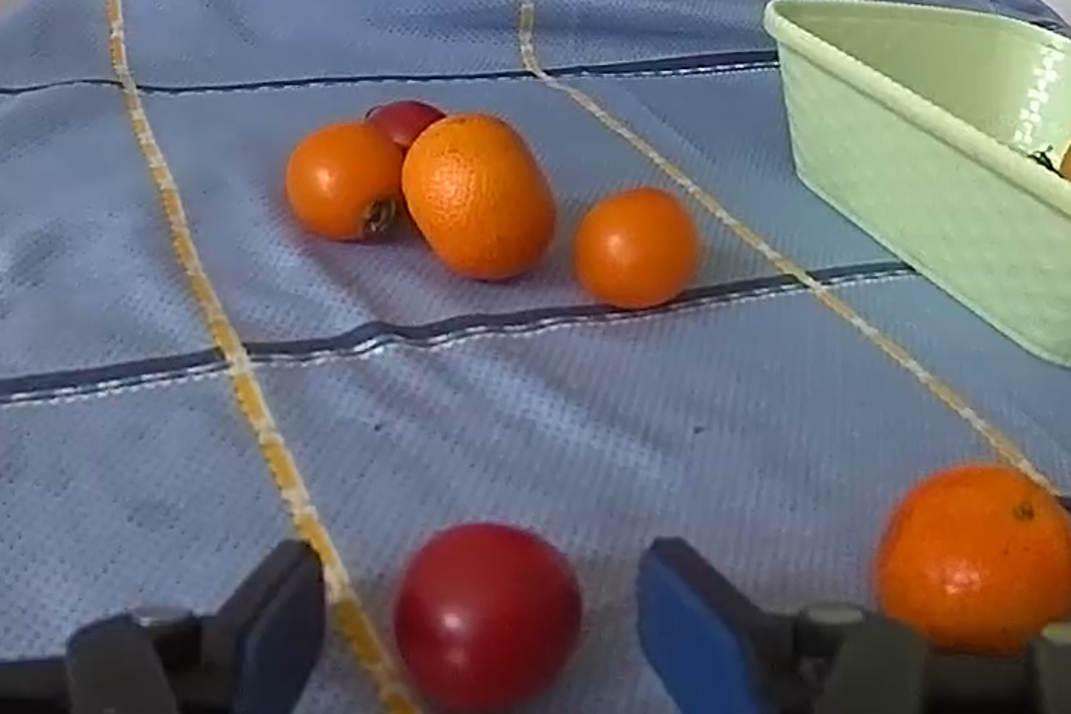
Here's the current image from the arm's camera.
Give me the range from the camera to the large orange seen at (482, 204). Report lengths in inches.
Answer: roughly 9.5 inches
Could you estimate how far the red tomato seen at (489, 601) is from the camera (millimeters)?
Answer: roughly 139 millimeters
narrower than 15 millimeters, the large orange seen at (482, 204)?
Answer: no
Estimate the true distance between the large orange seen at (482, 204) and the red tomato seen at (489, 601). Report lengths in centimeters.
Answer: roughly 11.9 centimeters
